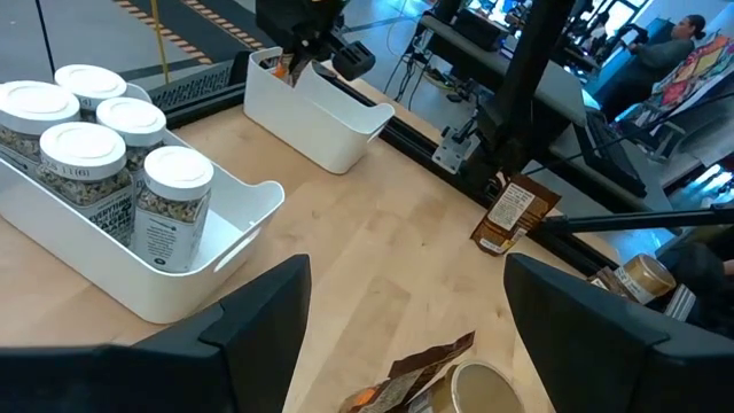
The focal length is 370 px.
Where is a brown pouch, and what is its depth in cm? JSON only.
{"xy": [525, 201], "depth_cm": 49.7}
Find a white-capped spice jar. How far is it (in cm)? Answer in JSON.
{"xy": [129, 115], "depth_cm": 27.0}
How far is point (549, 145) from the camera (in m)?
0.875
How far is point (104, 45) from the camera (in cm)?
186.9
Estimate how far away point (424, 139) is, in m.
0.692
